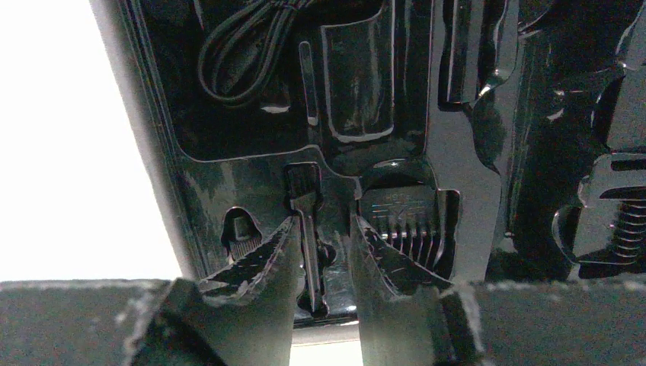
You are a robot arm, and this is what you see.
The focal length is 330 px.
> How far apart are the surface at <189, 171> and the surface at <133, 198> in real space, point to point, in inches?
~3.4 inches.
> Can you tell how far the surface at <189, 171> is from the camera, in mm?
~132 millimetres.
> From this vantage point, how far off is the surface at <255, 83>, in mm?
~145 millimetres.
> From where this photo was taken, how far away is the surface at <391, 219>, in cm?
~15.7 centimetres.
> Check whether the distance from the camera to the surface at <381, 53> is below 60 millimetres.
No.
